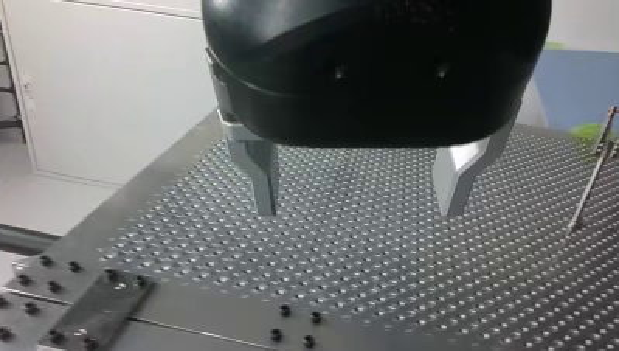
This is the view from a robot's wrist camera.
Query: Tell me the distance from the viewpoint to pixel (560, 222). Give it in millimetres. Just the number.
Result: 636
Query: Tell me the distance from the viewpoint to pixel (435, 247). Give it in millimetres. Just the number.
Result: 556
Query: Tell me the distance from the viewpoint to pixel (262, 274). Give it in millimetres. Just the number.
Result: 485
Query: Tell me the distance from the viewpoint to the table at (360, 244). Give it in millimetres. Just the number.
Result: 547
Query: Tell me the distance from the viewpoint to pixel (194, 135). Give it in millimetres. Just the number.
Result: 771
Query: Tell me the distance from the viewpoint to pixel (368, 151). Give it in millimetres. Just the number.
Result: 785
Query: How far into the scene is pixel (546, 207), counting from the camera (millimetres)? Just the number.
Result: 672
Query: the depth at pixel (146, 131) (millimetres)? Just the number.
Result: 1714
